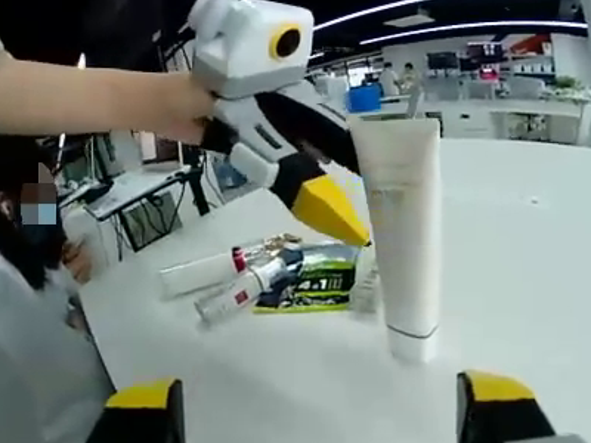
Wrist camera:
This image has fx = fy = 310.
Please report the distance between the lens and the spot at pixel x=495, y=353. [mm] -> ~199 mm
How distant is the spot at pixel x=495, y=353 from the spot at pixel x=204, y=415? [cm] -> ~25 cm
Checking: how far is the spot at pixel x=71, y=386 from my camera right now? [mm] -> ~243 mm
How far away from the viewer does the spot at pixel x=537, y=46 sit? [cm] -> ~363 cm
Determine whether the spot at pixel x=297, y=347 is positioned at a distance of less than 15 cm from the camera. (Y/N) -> N
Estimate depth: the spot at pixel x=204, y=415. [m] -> ~0.22 m
